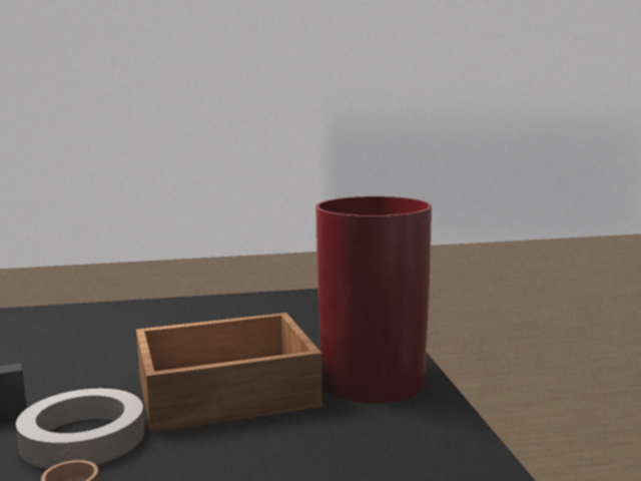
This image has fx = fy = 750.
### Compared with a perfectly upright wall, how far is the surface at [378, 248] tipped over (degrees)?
1

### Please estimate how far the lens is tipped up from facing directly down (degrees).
77

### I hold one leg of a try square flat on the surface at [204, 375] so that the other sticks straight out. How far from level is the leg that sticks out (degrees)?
0

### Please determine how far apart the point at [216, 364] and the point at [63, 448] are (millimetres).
149

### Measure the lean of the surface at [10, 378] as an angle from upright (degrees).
0

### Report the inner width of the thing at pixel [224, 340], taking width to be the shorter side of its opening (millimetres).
115

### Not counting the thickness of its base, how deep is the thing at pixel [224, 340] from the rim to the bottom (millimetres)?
47

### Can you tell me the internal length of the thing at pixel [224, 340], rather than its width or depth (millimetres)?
148

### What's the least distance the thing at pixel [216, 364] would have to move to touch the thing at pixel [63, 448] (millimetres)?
5

